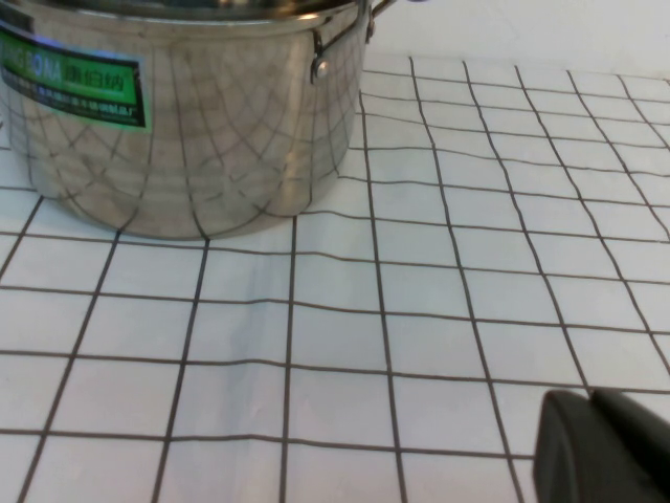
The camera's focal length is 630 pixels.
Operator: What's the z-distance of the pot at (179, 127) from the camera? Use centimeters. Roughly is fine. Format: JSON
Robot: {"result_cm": 30}
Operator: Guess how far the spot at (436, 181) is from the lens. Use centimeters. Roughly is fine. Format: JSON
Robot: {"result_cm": 43}
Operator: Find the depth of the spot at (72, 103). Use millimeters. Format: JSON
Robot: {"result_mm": 294}
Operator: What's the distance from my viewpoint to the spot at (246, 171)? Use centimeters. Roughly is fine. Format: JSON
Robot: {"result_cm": 33}
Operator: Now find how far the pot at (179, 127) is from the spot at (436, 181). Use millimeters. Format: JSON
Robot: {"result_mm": 191}
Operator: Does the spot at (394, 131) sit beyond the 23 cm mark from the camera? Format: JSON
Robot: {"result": true}
